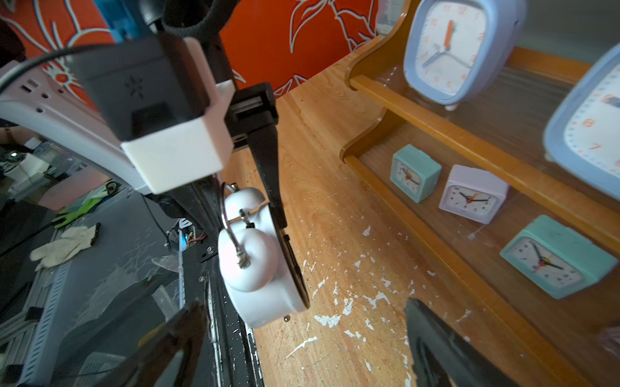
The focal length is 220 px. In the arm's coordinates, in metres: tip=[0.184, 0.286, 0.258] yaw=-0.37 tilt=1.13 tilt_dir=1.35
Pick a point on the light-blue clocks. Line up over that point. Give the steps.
Light-blue clocks: at (446, 50)
Spot straight below the gripper: (361, 347)
Error right in the picture ≈ 0.138 m
Error up in the picture ≈ 0.221 m
Picture right, in the arm's axes = (cos(yaw), sin(yaw)) = (cos(-0.37), sin(-0.37)) = (0.932, -0.362)
Picture up, in the arm's axes = (-sin(yaw), cos(yaw)) = (0.362, 0.932)
Move = error right × picture right + error up × picture up = 0.138 × (0.932, -0.362) + 0.221 × (0.362, 0.932) = (0.209, 0.156) m
Target = tip + move = (0.184, 0.286) + (0.209, 0.156) = (0.393, 0.442) m
Length of the move = √(0.209² + 0.156²) = 0.261 m
Lined up to begin with (within 0.02 m)? 0.261 ≥ 0.02, so no
